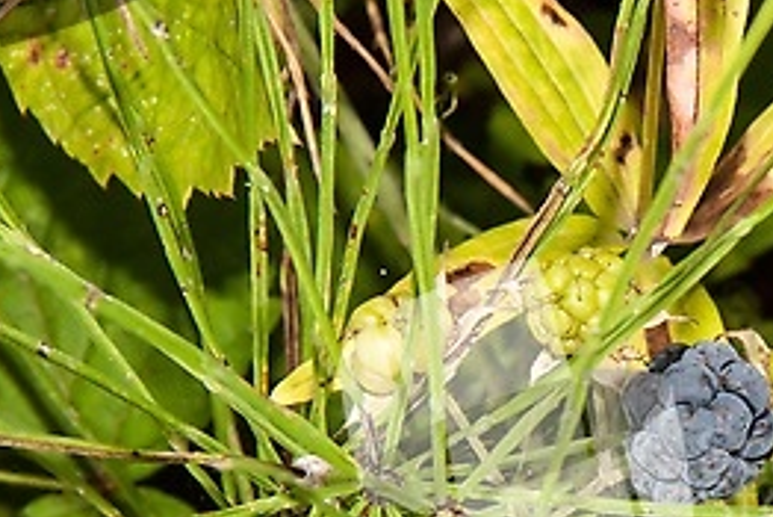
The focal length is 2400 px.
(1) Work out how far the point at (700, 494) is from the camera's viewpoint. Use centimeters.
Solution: I'd estimate 22.5 centimeters.
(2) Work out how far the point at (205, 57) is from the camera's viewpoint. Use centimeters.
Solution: I'd estimate 27.0 centimeters.
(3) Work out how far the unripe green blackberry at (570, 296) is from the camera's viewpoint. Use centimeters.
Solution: I'd estimate 22.6 centimeters.
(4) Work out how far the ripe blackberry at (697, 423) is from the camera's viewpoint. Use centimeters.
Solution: I'd estimate 22.1 centimeters.
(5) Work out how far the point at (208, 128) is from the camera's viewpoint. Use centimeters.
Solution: I'd estimate 26.8 centimeters.
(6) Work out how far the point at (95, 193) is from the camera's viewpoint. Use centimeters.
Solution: I'd estimate 30.6 centimeters.
